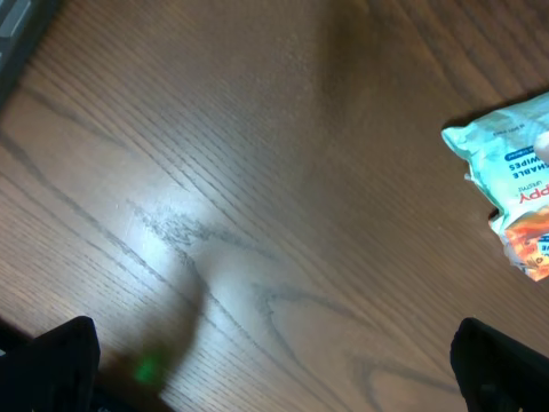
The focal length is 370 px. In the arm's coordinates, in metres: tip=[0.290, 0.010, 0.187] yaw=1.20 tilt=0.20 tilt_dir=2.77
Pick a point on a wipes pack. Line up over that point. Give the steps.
Wipes pack: pixel (541, 149)
Where the gripper would land: (274, 185)
Error right in the image: about 0.176 m
Error up in the image: about 0.034 m
Image right, in the arm's axes = (cos(yaw), sin(yaw)) = (cos(1.20), sin(1.20)) = (0.362, 0.932)
Image up, in the arm's axes = (-sin(yaw), cos(yaw)) = (-0.932, 0.362)
Move = error right * image right + error up * image up = 0.176 * (0.362, 0.932) + 0.034 * (-0.932, 0.362) = (0.032, 0.176) m
Goal = tip + move = (0.290, 0.010) + (0.032, 0.176) = (0.322, 0.186) m
Distance to move = sqrt(0.032^2 + 0.176^2) = 0.179 m
Already lined up (within 0.02 m)? 0.179 >= 0.02, so no
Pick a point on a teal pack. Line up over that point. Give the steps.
Teal pack: pixel (520, 182)
Where the gripper would land: (274, 185)
Error right in the image: about 0.163 m
Error up in the image: about 0.012 m
Image right, in the arm's axes = (cos(yaw), sin(yaw)) = (cos(1.20), sin(1.20)) = (0.362, 0.932)
Image up, in the arm's axes = (-sin(yaw), cos(yaw)) = (-0.932, 0.362)
Move = error right * image right + error up * image up = 0.163 * (0.362, 0.932) + 0.012 * (-0.932, 0.362) = (0.048, 0.156) m
Goal = tip + move = (0.290, 0.010) + (0.048, 0.156) = (0.338, 0.166) m
Distance to move = sqrt(0.048^2 + 0.156^2) = 0.163 m
Already lined up (within 0.02 m)? 0.163 >= 0.02, so no
